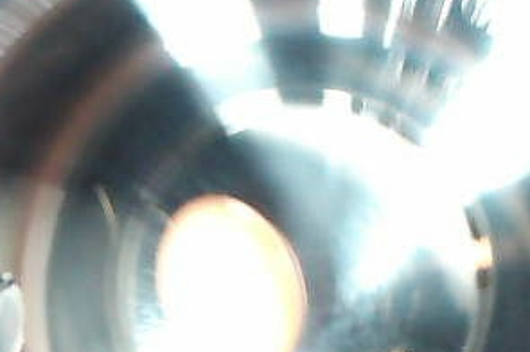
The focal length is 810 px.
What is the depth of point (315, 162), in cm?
30.3
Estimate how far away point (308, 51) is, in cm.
28.2
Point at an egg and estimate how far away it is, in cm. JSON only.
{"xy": [232, 290], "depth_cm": 30.0}
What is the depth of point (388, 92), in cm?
28.7
